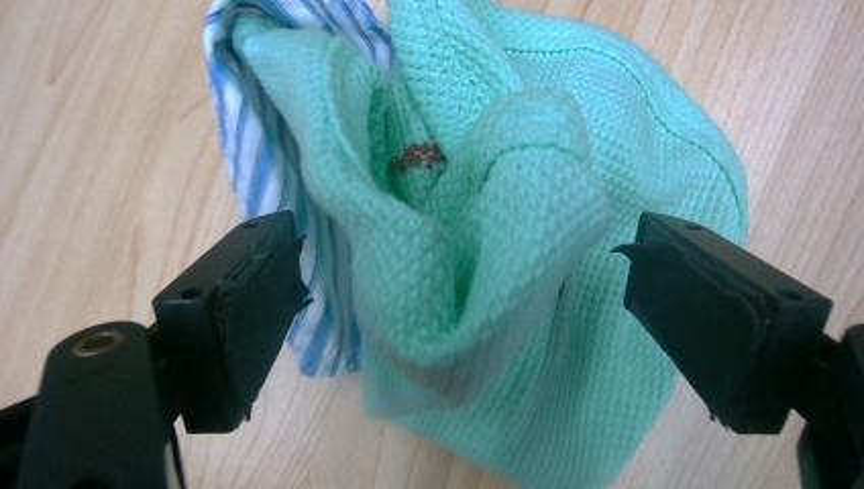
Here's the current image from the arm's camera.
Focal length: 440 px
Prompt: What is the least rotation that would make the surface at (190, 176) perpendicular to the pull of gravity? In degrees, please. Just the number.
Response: 0

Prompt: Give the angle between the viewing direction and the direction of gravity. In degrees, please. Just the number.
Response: 9

